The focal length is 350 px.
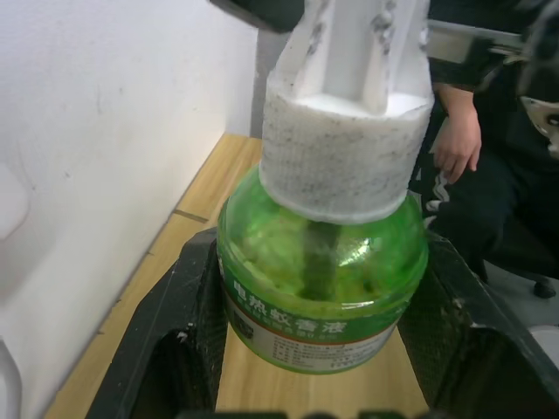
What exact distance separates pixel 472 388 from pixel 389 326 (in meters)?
0.017

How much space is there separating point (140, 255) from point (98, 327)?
8.5 cm

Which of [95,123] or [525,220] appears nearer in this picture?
[95,123]

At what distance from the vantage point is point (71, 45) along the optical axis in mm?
217

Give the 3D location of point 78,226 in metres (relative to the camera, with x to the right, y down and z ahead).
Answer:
(-0.150, 0.014, 0.258)

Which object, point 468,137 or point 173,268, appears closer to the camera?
point 173,268

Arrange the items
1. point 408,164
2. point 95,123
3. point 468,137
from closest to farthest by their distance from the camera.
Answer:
1. point 408,164
2. point 95,123
3. point 468,137

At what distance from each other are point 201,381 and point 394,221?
45 mm

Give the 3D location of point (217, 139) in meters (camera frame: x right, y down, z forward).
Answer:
(-0.102, -0.113, 0.577)

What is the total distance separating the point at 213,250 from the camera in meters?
0.076

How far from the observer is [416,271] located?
0.209ft

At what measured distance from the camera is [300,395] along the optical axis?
0.284 meters

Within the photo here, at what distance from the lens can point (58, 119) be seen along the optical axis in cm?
21.7

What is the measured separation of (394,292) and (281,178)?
1.12 inches

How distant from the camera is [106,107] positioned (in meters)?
0.264

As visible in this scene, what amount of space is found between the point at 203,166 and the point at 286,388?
341mm

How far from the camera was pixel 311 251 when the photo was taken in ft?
0.191

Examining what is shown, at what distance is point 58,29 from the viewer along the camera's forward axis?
0.668ft

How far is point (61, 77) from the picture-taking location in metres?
0.214

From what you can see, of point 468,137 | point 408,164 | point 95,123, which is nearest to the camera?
point 408,164

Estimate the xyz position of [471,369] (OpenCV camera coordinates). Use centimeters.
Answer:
(3.4, 2.9, 6.1)

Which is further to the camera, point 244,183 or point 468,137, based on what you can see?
point 468,137
